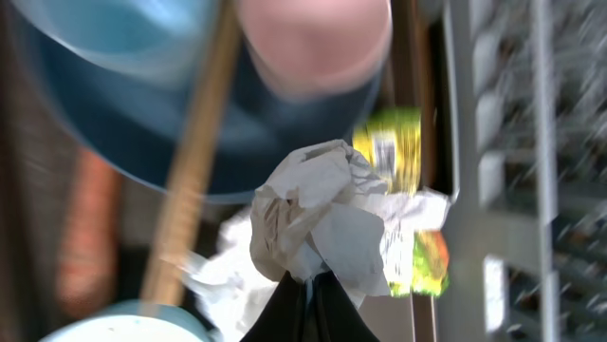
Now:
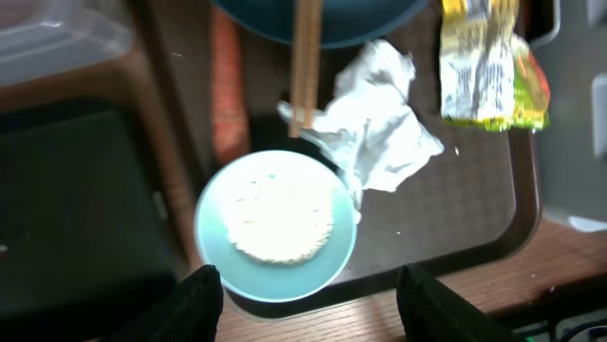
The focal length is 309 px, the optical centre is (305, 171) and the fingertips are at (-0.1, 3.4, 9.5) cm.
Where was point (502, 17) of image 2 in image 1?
[404, 184]
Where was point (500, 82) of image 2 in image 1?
[400, 247]
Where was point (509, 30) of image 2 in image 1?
[411, 195]
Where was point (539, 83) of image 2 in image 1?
[438, 249]
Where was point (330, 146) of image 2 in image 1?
[210, 299]
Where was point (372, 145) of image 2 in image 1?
[260, 301]
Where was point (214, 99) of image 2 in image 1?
[69, 234]
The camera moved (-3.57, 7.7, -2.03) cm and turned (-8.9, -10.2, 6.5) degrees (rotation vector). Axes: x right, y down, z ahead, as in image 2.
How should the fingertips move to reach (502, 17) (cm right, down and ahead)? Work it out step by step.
Same point in image 1: (404, 184)
Lens distortion: small
Without the rotation = (404, 184) rotated by (8.9, 10.2, -6.5) degrees = (468, 119)
Parallax in y = 119 − 17 = 102 px
Pixels from centre = 119 − 171 = -52 px
Depth = (focal length × move down − pixels from centre × move ahead) ÷ parallax = (309 × 7.7 − (-52) × (-2.03)) ÷ 102 = (2379.3 − 105.56) ÷ 102 = 2273.74 ÷ 102 = 22.3 cm
Right of the camera ≈ 14.4 cm
Down from the camera ≈ -11.2 cm
Offset = (right, down, depth) − fingertips = (14.4, -11.2, 22.3) − (-0.1, 3.4, 9.5) = (14.5, -14.6, 12.8) cm
Between the fingers? no
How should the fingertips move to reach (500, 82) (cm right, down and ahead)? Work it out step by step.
Same point in image 1: (400, 247)
Lens distortion: small
Without the rotation = (400, 247) rotated by (8.9, 10.2, -6.5) degrees = (467, 186)
Parallax in y = 186 − 82 = 104 px
Pixels from centre = 186 − 171 = 15 px
Depth = (focal length × move down − pixels from centre × move ahead) ÷ parallax = (309 × 7.7 − 15 × (-2.03)) ÷ 104 = (2379.3 − (-30.45)) ÷ 104 = 2409.75 ÷ 104 = 23.2 cm
Right of the camera ≈ 14.8 cm
Down from the camera ≈ -6.8 cm
Offset = (right, down, depth) − fingertips = (14.8, -6.8, 23.2) − (-0.1, 3.4, 9.5) = (14.9, -10.2, 13.7) cm
Between the fingers? no
